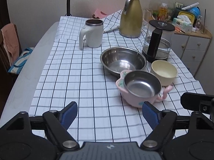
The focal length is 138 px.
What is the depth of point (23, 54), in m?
1.041
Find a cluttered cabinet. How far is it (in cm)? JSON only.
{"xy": [192, 40], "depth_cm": 99.2}
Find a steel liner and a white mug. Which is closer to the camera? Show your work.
Steel liner: pixel (140, 87), depth ≈ 46.1 cm
White mug: pixel (92, 33), depth ≈ 64.6 cm
Comparison: 46.1 < 64.6
Closer: steel liner
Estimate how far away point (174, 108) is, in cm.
43.0
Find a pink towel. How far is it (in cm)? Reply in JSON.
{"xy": [10, 44], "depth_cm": 92.2}
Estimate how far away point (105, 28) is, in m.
0.846
